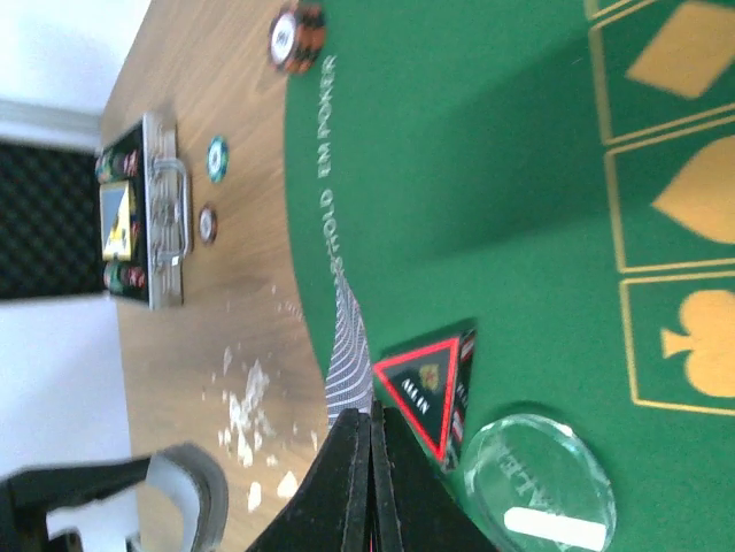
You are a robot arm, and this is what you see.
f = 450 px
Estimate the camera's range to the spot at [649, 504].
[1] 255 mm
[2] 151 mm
2
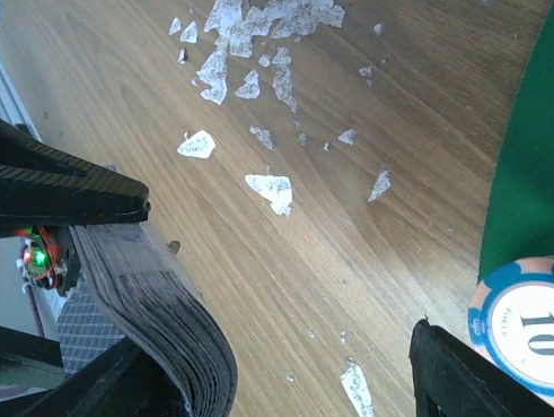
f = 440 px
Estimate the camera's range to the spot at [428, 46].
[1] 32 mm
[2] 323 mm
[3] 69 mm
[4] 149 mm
4
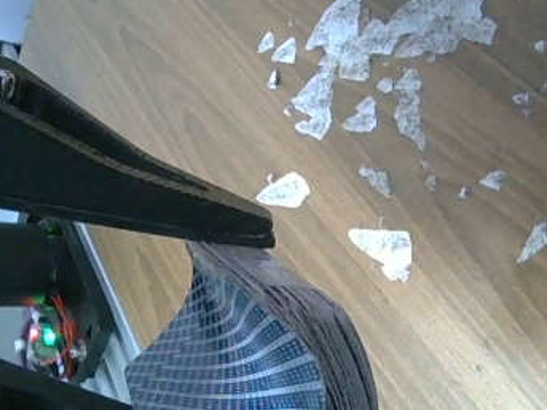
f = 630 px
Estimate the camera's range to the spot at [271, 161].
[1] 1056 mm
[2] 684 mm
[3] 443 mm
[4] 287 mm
4
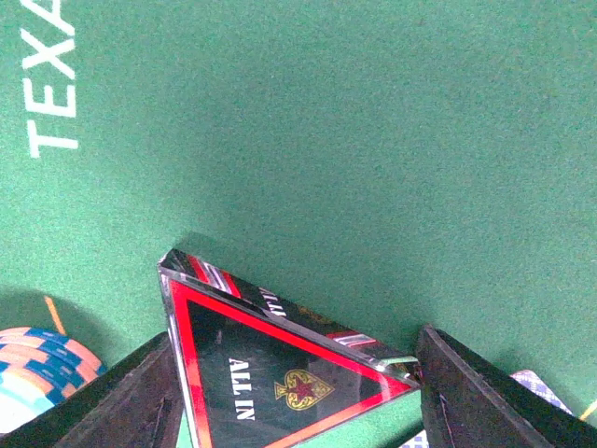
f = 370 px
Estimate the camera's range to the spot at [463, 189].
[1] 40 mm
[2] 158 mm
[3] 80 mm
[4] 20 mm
3
